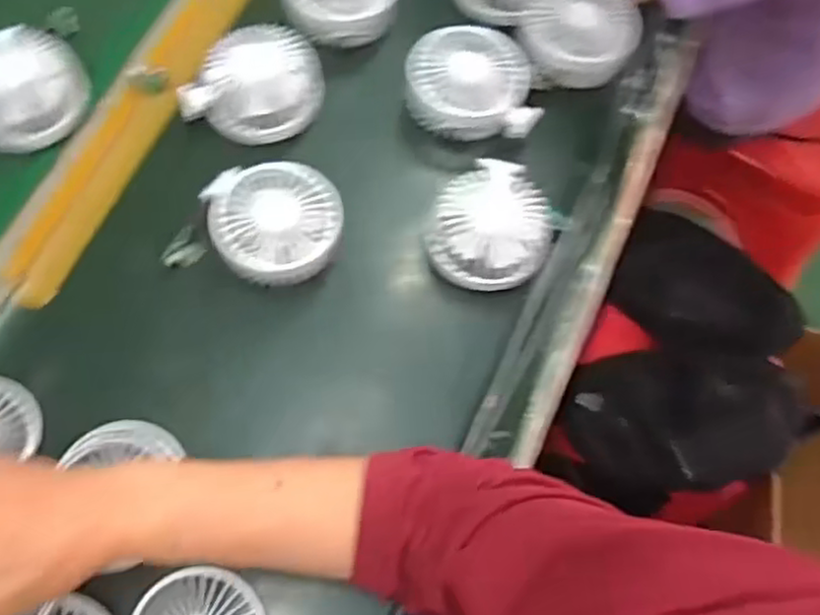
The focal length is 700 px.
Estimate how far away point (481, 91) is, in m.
0.560
